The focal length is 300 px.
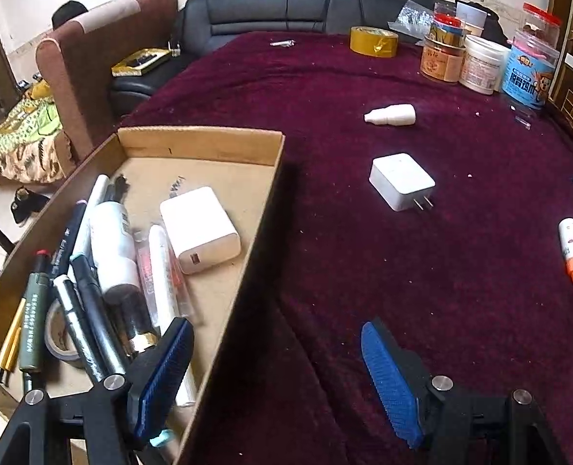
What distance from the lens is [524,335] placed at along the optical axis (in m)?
0.171

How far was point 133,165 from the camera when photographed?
308 millimetres

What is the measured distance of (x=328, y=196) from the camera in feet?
0.885

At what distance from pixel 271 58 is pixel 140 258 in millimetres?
489

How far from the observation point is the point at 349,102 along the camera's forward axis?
393 mm

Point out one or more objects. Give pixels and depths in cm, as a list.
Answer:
- yellow tape roll [372, 41]: 52.3 cm
- white power bank [199, 236]: 19.9 cm
- white plug charger [401, 181]: 24.9 cm
- small white bottle [390, 114]: 33.9 cm
- table [452, 320]: 18.7 cm
- cardboard tray [204, 141]: 29.0 cm

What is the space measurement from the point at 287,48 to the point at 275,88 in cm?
23.0

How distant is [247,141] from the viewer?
28.1 centimetres

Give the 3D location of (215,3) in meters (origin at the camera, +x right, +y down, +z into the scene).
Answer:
(-0.373, -1.256, 1.238)

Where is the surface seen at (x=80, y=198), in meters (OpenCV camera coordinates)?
(-0.213, -0.038, 0.255)

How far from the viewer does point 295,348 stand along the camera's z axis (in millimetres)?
175

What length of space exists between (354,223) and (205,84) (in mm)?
357

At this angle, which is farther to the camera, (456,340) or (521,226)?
(521,226)

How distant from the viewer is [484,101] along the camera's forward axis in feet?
1.405

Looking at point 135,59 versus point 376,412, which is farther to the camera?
point 135,59

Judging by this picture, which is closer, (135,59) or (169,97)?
(169,97)

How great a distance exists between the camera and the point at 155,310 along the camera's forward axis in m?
0.171

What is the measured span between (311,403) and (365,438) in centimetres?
4.0
